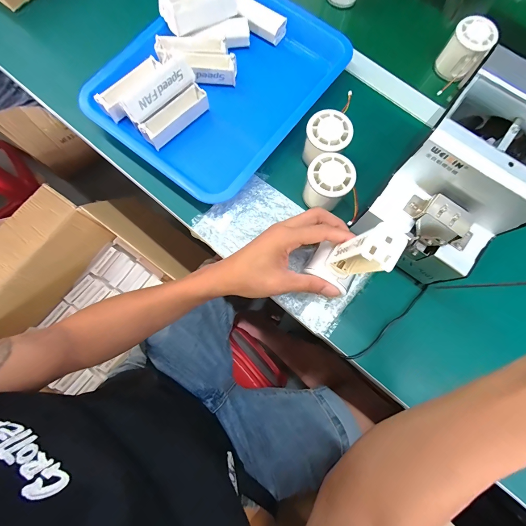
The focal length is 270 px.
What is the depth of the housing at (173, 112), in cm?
37.3
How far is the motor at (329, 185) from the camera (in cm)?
35.0
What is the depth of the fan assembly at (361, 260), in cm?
26.5
